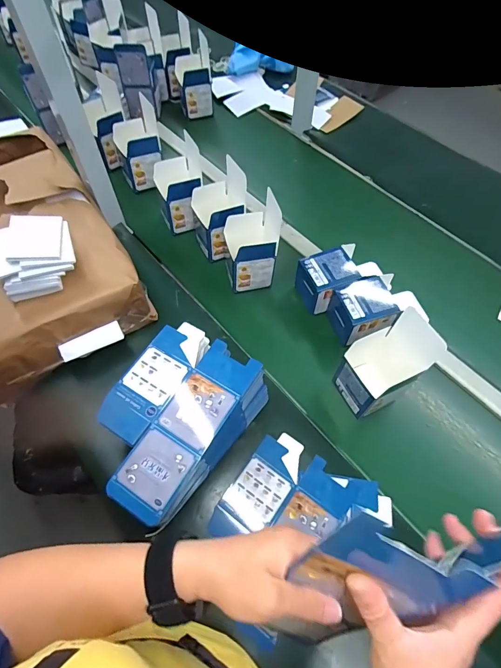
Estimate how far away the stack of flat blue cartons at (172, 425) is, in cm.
54.2
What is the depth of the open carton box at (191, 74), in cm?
100.5
